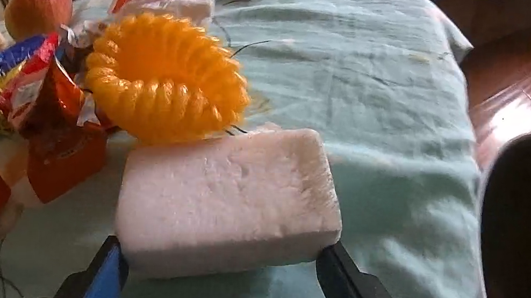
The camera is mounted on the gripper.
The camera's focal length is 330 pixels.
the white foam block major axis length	3 inches
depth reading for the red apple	12 inches
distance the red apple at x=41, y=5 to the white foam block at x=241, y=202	14 inches
